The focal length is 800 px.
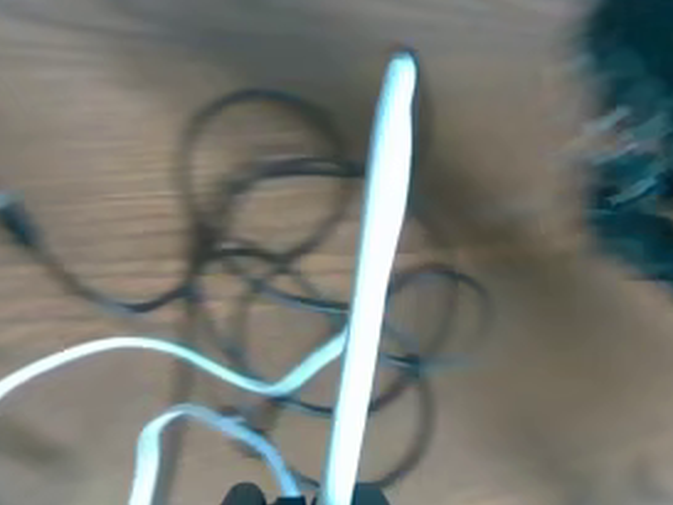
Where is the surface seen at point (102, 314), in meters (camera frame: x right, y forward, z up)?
(-0.142, 0.479, -0.037)

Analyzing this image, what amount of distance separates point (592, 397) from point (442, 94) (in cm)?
27.8

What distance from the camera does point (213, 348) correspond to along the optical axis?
506 mm

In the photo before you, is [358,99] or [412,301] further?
[358,99]

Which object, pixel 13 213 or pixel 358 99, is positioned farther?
pixel 358 99

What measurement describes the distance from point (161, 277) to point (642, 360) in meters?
0.417

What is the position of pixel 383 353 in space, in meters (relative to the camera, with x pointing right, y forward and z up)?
(0.032, 0.565, -0.071)

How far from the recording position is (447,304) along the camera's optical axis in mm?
609

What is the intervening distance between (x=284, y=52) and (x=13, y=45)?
202mm

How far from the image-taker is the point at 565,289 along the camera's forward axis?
673 mm

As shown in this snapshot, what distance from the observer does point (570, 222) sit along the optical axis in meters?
0.705

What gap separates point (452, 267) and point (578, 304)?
127mm

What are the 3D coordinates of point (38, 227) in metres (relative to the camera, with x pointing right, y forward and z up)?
(-0.182, 0.480, 0.015)

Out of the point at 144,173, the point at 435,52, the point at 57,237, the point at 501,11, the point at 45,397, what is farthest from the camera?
the point at 501,11

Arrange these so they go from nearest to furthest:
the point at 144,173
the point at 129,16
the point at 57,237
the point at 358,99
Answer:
the point at 57,237, the point at 144,173, the point at 129,16, the point at 358,99

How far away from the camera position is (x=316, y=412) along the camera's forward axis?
525 mm

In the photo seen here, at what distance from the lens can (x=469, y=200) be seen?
2.153ft

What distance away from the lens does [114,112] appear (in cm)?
53.1

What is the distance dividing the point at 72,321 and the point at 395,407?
0.737 feet

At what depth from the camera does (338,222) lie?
23.11 inches

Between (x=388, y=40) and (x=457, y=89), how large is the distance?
7.4 cm

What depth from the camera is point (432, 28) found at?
0.710m

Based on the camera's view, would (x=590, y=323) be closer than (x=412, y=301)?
No
